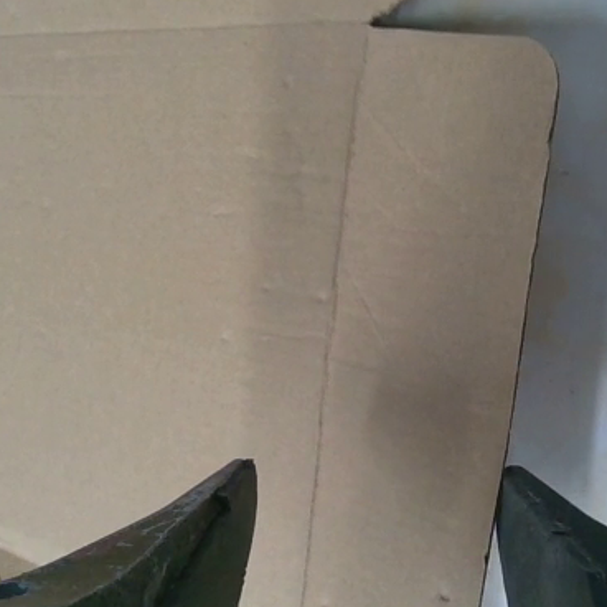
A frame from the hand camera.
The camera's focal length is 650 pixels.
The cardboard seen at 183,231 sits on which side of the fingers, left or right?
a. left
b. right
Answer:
a.
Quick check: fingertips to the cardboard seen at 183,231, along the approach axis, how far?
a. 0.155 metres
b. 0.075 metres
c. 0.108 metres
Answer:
b.
